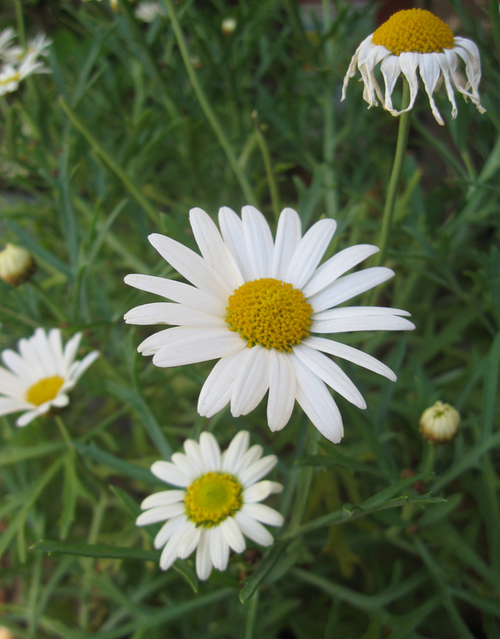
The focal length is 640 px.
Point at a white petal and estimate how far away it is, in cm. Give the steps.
Position in the image: (178, 293)
Opposite edges: (126, 276), (225, 307)
Span in the image = √((225 − 126)² + (307 − 276)²) = 104 px
True span ≈ 1.9 cm
Distance = focal length × true span ÷ span in the image = 640 × 1.9 ÷ 104 = 11.7 cm
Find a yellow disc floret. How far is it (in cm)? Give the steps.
Position in the image: (269, 314)
Opposite edges: (229, 303), (310, 324)
Span in the image = √((310 − 229)² + (324 − 303)²) = 84 px
True span ≈ 1.6 cm
Distance = focal length × true span ÷ span in the image = 640 × 1.6 ÷ 84 = 12.2 cm
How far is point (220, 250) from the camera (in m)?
0.13
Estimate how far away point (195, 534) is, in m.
0.13
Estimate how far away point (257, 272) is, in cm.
13.0
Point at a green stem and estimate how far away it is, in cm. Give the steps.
Position in the image: (395, 174)
Opposite edges: (378, 264), (406, 81)
Span in the image = √((406 − 378)² + (264 − 81)²) = 185 px
True span ≈ 3.6 cm
Distance = focal length × true span ÷ span in the image = 640 × 3.6 ÷ 185 = 12.5 cm
